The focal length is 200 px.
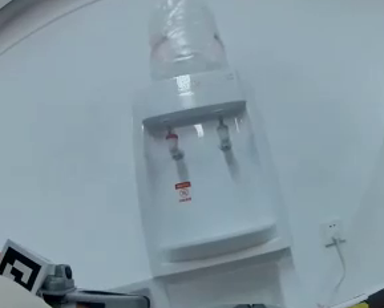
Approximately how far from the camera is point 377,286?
424 millimetres

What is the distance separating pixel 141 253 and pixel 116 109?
1.980 feet

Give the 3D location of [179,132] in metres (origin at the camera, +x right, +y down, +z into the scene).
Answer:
(-0.032, -0.052, 0.504)

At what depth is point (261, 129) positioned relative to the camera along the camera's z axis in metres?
0.446

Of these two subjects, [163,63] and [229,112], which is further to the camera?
[163,63]

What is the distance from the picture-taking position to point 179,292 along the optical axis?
0.368 meters

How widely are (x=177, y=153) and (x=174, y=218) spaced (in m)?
0.143

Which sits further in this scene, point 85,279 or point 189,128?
point 85,279

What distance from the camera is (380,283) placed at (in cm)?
42.5

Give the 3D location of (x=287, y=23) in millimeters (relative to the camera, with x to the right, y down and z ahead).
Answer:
(469, -759, 991)

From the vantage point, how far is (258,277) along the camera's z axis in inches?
13.82

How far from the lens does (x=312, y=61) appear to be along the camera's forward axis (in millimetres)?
857

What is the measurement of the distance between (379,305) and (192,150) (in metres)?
0.881

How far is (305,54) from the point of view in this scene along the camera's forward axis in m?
0.880

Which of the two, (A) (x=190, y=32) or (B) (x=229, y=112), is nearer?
(B) (x=229, y=112)

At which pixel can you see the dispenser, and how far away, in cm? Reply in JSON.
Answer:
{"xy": [208, 195], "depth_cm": 43.2}

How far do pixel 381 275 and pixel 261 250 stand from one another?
0.639 m

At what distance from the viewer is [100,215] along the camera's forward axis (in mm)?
747
